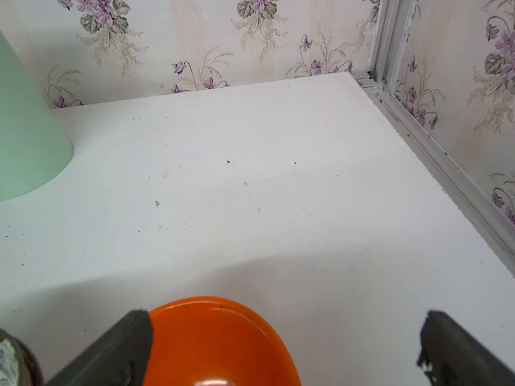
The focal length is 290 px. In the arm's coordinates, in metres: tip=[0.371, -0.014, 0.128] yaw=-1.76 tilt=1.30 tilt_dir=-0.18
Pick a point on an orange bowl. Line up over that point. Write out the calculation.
Orange bowl: at (222, 370)
Where the gripper would land: (283, 376)
Gap right in the picture ≈ -0.035 m
Gap up in the picture ≈ 0.011 m
Picture right, in the arm's axes = (cos(yaw), sin(yaw)) = (cos(-1.76), sin(-1.76)) = (-0.188, -0.982)
Picture up, in the arm's axes = (-sin(yaw), cos(yaw)) = (0.982, -0.188)
Move = gap right × picture right + gap up × picture up = -0.035 × (-0.188, -0.982) + 0.011 × (0.982, -0.188) = (0.017, 0.032) m
Goal = tip + move = (0.371, -0.014) + (0.017, 0.032) = (0.388, 0.018) m
Distance to move = √(0.017² + 0.032²) = 0.036 m
Lined up before moving (within 0.02 m)? 0.036 ≥ 0.02, so no
